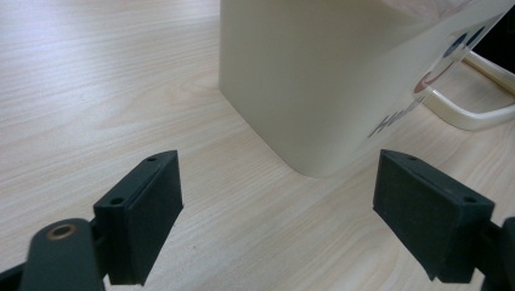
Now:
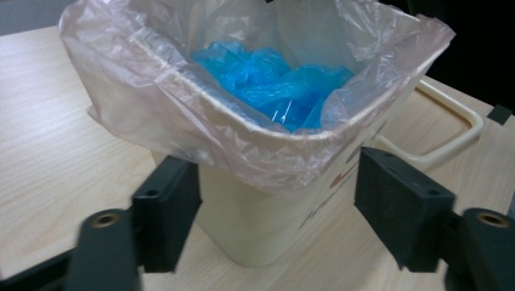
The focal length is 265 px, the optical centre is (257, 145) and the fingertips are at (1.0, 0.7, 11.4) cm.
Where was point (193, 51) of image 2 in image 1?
out of view
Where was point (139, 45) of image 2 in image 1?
out of view
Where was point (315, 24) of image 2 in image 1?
out of view
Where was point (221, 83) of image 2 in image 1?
out of view
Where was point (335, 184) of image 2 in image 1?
[417, 92]
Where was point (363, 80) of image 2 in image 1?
out of view
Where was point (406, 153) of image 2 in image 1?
[462, 109]
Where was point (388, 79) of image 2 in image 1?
out of view
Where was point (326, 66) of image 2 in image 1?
out of view
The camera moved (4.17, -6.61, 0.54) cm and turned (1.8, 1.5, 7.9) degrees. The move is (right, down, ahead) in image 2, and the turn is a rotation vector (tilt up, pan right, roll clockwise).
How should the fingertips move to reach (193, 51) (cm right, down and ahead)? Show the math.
Match in image 1: out of view, so can't triangulate
Depth ≈ 19.6 cm
Right of the camera = (x - centre x) × depth / focal length = (193 - 257) × 19.6 / 265 = -4.7 cm
Down from the camera = (y - centre y) × depth / focal length = (51 - 145) × 19.6 / 265 = -7.0 cm
From the fingertips = (right, down, depth) - fingertips = (-4.7, -7.0, 19.6) - (1.0, 0.7, 11.4) = (-5.7, -7.7, 8.2) cm
Would the fingertips close on that exact spot? no
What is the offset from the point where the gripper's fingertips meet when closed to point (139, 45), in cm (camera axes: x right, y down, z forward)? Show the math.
Match in image 1: out of view, so can't triangulate
Depth ≈ 9.8 cm
Right of the camera = (x - centre x) × depth / focal length = (139 - 257) × 9.8 / 265 = -4.4 cm
Down from the camera = (y - centre y) × depth / focal length = (45 - 145) × 9.8 / 265 = -3.7 cm
From the fingertips = (right, down, depth) - fingertips = (-4.4, -3.7, 9.8) - (1.0, 0.7, 11.4) = (-5.4, -4.4, -1.6) cm
Would the fingertips close on that exact spot? no
